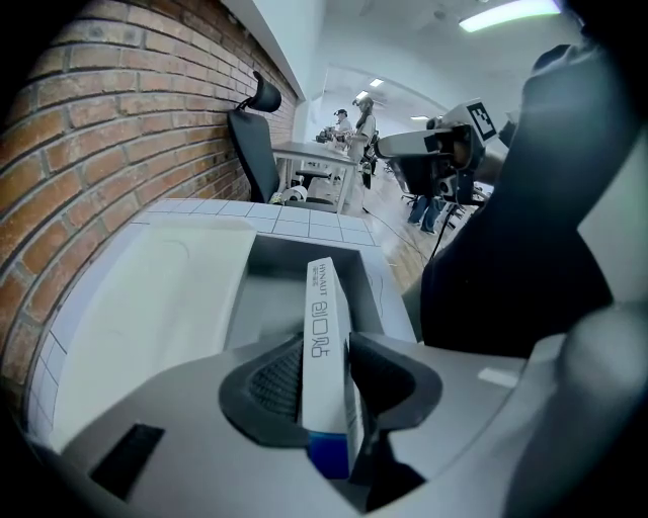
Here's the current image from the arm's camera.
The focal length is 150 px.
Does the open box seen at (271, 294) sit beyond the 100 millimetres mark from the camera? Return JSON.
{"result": true}
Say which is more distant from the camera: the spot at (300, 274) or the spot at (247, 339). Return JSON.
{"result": "spot at (300, 274)"}
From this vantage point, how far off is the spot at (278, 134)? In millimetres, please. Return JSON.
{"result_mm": 1334}
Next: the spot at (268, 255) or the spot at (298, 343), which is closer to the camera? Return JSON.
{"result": "spot at (298, 343)"}
